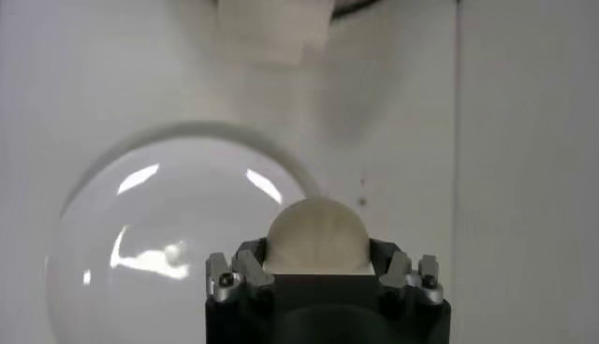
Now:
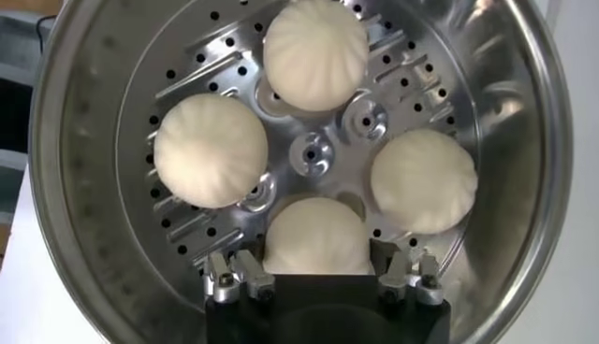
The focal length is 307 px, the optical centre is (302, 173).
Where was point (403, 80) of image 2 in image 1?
out of view
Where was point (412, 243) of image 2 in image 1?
out of view
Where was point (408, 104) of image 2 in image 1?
out of view
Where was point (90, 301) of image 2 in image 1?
out of view
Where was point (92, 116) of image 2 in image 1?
out of view
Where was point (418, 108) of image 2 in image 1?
out of view
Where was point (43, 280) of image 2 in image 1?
[36, 82]
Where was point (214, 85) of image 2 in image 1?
out of view
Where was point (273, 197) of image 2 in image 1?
out of view
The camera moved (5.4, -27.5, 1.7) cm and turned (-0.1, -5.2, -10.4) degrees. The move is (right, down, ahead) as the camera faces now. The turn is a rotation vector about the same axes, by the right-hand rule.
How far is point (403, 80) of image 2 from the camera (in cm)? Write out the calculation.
Same point in image 1: out of view, so can't triangulate
Depth ≈ 24.4 cm
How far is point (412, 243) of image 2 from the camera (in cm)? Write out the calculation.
Same point in image 1: out of view, so can't triangulate
Depth ≈ 25.2 cm
